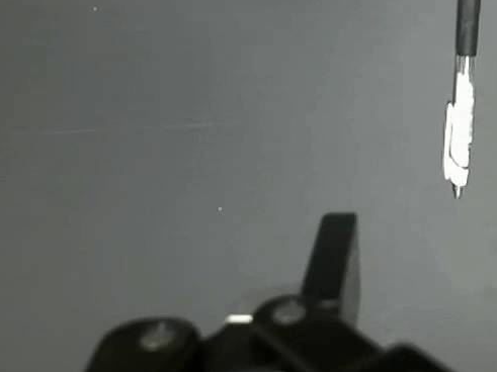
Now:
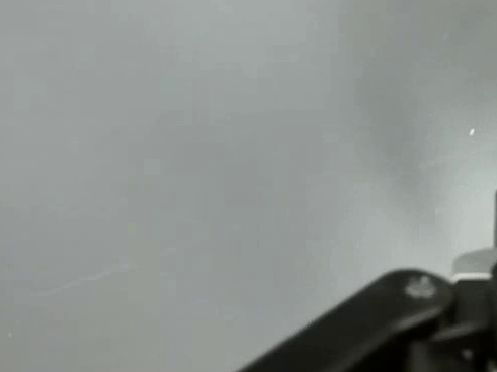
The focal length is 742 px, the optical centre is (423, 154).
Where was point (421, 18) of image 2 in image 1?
[496, 0]
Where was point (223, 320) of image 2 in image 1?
[280, 183]
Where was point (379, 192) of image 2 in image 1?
[424, 122]
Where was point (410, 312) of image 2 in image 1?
on the gripper
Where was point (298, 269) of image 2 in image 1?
[347, 161]
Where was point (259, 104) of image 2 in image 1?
[351, 32]
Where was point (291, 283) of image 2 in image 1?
[338, 170]
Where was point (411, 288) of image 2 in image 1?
on the gripper
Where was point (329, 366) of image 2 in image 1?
on the gripper
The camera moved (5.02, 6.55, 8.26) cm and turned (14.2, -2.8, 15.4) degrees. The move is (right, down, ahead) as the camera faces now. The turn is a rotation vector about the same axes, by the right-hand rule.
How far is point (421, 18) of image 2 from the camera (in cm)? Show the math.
In image 1: (496, 0)
Lens distortion: small
Without the rotation = (496, 0) rotated by (-14.2, 2.8, -15.4) degrees = (512, 165)
Shift in y = 165 - 18 = 147 px
Pixels from centre = 165 - 154 = 11 px
Depth = (focal length * move down - pixels from centre * move ahead) / shift = (742 * 6.55 - 11 * 8.26) / 147 = (4860.1 - 90.86) / 147 = 4769.24 / 147 = 32.4 cm
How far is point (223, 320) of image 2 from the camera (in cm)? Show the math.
In image 1: (280, 183)
Lens distortion: small
Without the rotation = (280, 183) rotated by (-14.2, 2.8, -15.4) degrees = (350, 404)
Shift in x = 350 - 223 = 127 px
Pixels from centre = 350 - 423 = -73 px
Depth = (focal length * move right - pixels from centre * move ahead) / shift = (742 * 5.02 - (-73) * 8.26) / 127 = (3724.84 - (-602.98)) / 127 = 4327.82 / 127 = 34.1 cm
